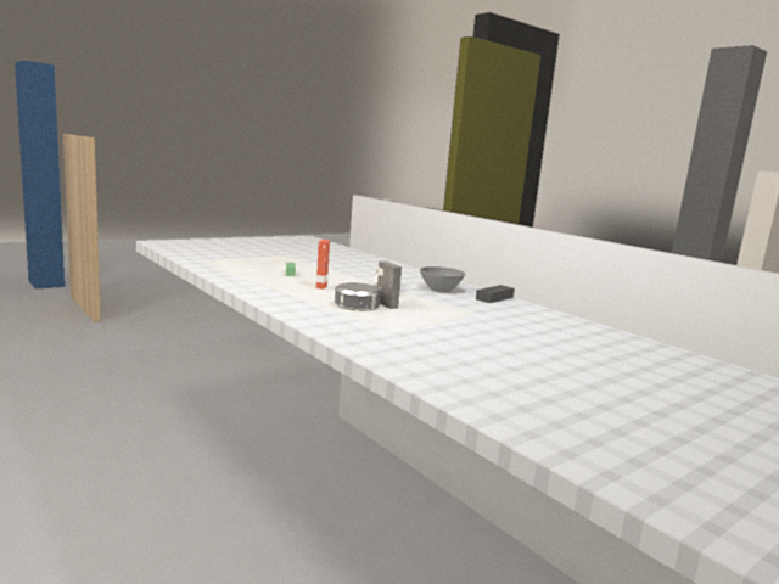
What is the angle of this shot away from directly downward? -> ~77°
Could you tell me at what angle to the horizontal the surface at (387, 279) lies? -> ~89°
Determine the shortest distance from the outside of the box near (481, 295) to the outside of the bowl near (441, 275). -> ~4.7 centimetres
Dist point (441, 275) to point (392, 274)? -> ~17.5 centimetres
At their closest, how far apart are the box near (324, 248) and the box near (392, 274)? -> ~12.4 centimetres
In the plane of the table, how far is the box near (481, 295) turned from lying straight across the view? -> ~48°
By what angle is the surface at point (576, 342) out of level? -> ~0°
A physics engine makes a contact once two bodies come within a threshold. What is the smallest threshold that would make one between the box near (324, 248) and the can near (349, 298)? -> ~8.2 centimetres
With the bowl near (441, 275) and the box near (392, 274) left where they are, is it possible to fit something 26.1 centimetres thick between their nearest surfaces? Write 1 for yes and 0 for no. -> 0
